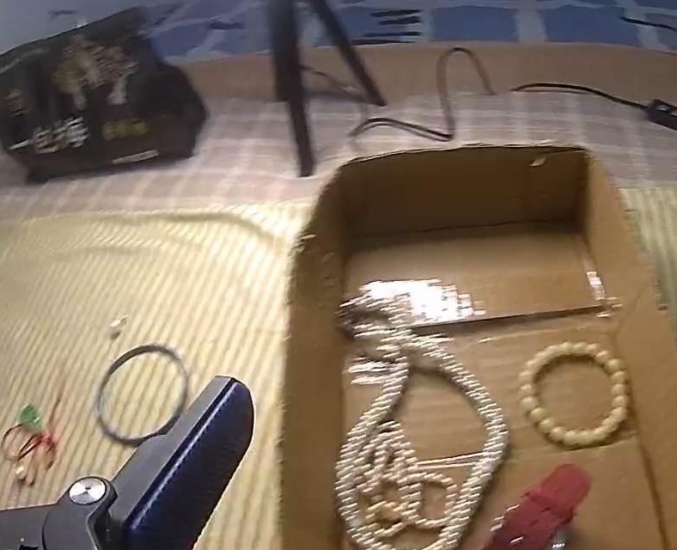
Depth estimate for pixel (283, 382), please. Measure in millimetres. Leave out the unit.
236
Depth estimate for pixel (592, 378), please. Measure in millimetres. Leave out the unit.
260
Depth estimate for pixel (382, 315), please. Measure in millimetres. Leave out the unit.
313
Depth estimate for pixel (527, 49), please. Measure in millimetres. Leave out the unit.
504
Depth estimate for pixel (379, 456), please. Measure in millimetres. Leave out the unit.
259
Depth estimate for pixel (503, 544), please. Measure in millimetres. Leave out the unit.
173
